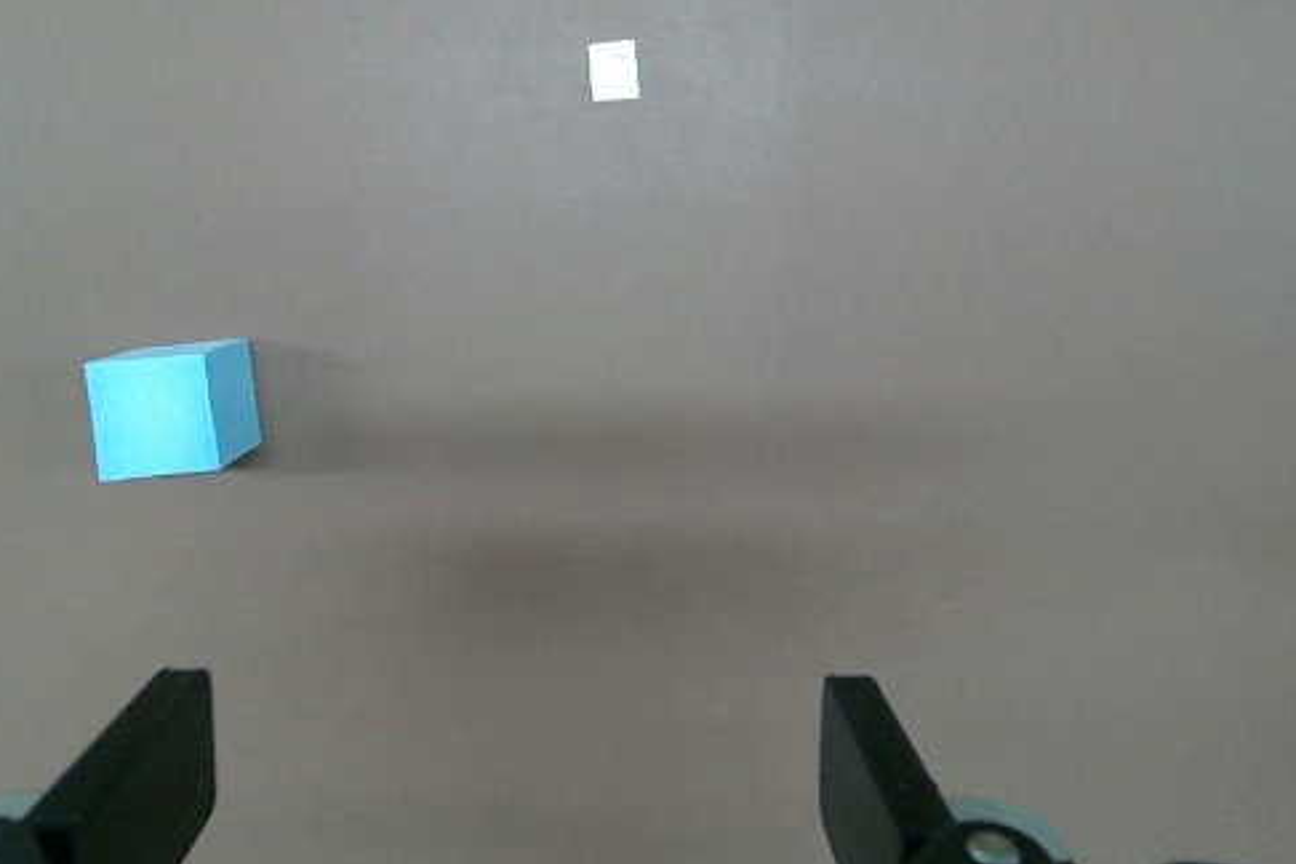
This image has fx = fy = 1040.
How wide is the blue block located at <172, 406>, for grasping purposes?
Roughly 8.0 cm.
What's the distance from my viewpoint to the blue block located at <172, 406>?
It's about 49.7 cm away.
